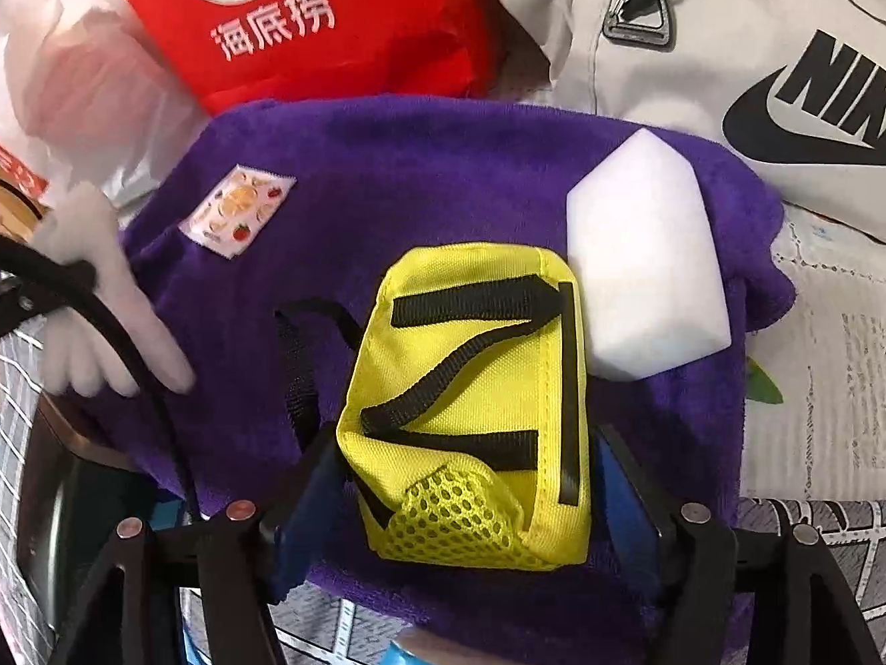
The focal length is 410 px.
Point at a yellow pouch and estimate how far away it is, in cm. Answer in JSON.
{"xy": [481, 403], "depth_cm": 11.4}
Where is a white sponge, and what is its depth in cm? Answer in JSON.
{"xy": [647, 270], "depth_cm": 11.3}
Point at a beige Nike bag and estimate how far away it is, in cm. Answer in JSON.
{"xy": [761, 37], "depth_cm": 10.6}
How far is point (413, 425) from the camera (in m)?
0.113
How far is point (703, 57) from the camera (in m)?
0.126
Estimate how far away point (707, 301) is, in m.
0.106
